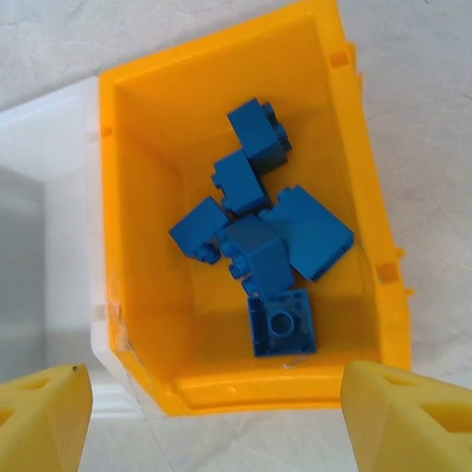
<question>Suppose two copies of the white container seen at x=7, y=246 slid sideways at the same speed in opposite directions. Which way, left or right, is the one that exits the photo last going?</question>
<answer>right</answer>
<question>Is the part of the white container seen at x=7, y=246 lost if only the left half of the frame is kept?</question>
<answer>no</answer>
